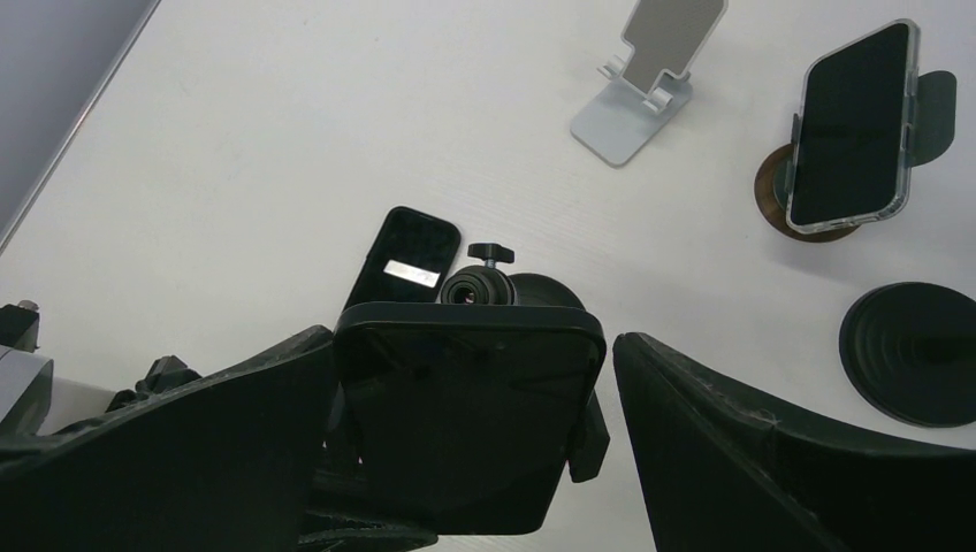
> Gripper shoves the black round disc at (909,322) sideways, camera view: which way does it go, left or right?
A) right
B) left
A
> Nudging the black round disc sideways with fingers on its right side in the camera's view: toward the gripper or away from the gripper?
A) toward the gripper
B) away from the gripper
A
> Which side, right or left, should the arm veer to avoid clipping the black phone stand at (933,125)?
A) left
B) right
A
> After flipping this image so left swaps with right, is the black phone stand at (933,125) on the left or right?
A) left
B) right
A
